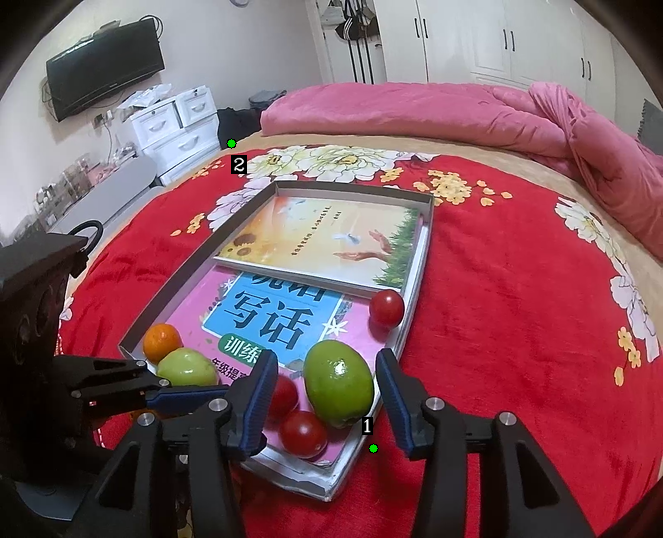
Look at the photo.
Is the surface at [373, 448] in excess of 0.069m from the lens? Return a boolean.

true

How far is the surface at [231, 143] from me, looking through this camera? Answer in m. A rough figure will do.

1.36m

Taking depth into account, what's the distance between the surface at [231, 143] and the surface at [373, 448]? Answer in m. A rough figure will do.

1.74m

